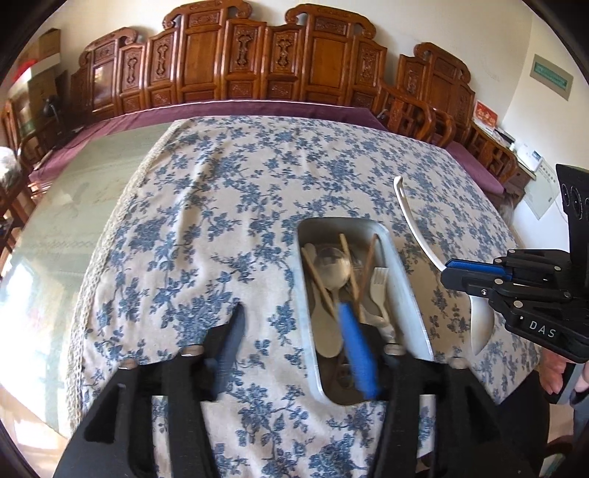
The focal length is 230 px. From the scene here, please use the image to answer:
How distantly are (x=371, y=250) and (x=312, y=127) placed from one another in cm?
44.0

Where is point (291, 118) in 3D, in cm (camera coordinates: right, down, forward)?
(-0.8, -39.6, 59.6)

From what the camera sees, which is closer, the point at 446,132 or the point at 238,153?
the point at 238,153

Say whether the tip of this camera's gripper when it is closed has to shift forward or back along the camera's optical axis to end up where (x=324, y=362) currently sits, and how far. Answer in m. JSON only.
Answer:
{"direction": "forward", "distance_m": 0.084}

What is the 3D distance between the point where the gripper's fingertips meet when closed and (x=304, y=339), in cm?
10.7

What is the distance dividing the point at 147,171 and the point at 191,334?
14.08 inches

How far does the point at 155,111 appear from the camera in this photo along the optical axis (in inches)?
35.23

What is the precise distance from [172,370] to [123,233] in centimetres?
32.2

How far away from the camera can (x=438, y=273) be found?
0.32 m

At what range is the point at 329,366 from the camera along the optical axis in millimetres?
215

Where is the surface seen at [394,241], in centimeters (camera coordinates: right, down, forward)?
(16.1, -1.4, 34.1)

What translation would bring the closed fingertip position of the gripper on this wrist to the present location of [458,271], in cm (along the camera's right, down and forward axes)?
(12.4, -1.9, 0.7)

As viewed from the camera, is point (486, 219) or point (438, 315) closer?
point (438, 315)

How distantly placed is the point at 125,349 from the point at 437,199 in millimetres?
631

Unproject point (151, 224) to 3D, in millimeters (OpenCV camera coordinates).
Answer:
(-223, -41, 301)

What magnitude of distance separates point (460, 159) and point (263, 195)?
45.32 inches

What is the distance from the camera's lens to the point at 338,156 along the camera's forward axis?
48.3cm

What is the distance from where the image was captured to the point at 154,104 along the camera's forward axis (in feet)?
3.09

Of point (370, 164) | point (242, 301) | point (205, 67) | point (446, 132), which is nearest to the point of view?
point (242, 301)

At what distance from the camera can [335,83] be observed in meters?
1.01

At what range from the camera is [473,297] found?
0.431 feet

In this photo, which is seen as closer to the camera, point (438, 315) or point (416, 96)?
point (438, 315)

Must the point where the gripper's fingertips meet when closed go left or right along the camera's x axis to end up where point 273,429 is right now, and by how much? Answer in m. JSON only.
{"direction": "left", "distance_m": 0.020}

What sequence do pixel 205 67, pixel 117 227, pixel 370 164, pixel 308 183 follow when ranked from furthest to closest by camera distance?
pixel 205 67, pixel 370 164, pixel 308 183, pixel 117 227

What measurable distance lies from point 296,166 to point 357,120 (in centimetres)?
78.1

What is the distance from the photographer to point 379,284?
10.80 inches

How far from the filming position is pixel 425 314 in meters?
0.27
